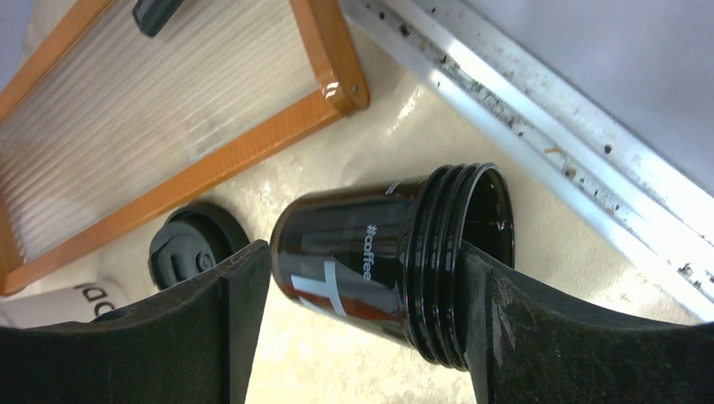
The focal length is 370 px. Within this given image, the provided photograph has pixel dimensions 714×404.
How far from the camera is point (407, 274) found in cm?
12.9

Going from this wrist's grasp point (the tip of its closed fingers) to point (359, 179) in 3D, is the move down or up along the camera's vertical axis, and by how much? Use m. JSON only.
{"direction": "up", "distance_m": 0.033}

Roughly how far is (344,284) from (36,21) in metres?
0.426

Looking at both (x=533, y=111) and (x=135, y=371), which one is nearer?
(x=135, y=371)

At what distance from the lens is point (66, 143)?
361 mm

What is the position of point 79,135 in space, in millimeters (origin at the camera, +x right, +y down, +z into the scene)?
(-275, -70, 350)

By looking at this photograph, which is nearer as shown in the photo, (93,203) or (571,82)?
(571,82)

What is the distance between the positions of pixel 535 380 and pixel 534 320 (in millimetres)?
13

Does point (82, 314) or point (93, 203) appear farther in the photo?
point (93, 203)

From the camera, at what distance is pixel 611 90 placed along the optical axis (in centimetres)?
19.0

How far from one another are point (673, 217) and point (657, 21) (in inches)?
3.83

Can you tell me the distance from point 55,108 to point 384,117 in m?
0.350

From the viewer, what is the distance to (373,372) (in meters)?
0.249

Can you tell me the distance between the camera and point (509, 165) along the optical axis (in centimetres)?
19.2

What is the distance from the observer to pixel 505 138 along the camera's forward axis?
0.194m

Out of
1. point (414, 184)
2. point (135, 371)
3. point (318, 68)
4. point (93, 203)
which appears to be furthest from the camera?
point (93, 203)

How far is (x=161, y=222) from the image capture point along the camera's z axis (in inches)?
12.62

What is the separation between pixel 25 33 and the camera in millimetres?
361

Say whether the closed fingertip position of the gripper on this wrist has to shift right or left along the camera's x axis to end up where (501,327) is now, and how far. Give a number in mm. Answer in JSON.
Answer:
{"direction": "right", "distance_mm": 37}

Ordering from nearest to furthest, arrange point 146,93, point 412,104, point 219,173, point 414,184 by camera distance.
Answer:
point 414,184
point 412,104
point 219,173
point 146,93

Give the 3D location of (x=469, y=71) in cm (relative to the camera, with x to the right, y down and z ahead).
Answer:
(6.0, -7.8, 20.6)

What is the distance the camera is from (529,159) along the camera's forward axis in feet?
0.621

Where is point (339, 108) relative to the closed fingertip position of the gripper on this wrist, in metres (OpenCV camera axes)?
(-0.011, -0.068, 0.042)

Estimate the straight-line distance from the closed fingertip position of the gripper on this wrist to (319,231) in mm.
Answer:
22

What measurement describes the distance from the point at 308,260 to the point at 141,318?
0.094 m

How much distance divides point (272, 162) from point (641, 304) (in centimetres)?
22.9

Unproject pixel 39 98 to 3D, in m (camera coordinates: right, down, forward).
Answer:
(-0.330, -0.112, 0.367)
